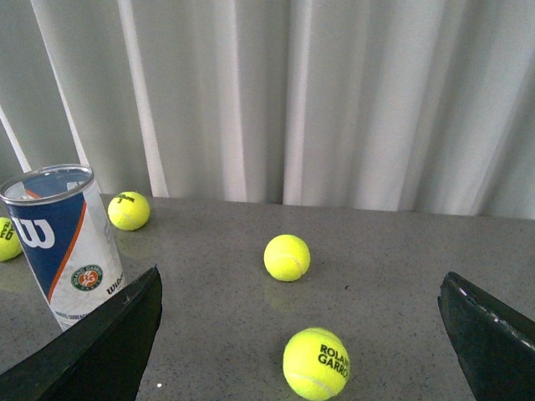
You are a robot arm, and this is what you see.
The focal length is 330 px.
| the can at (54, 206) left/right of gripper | left |
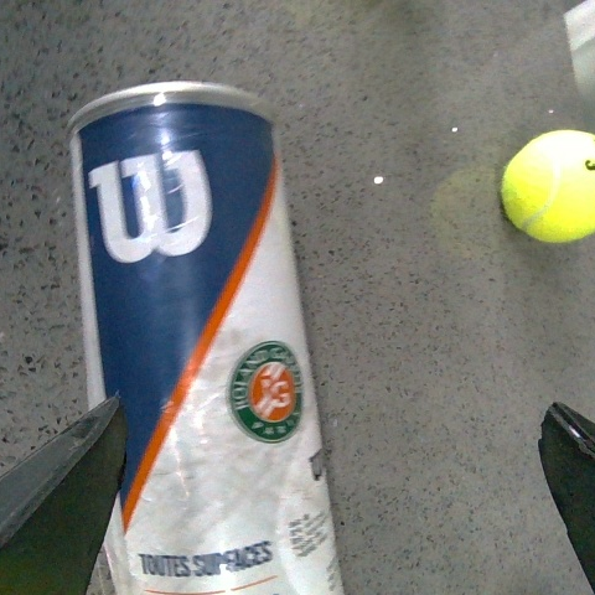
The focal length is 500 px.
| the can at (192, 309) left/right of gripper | left |
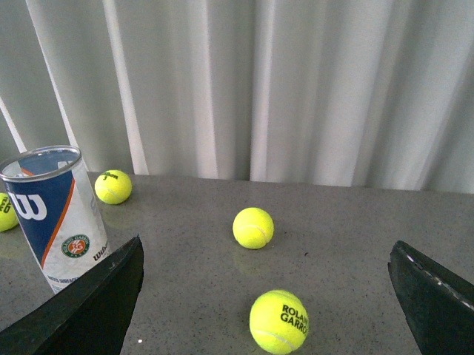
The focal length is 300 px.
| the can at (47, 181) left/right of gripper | left |
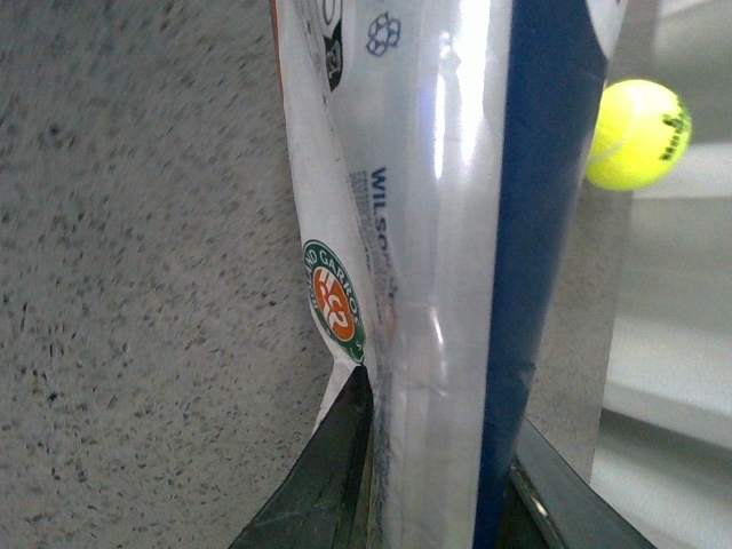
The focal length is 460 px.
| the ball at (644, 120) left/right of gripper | right |
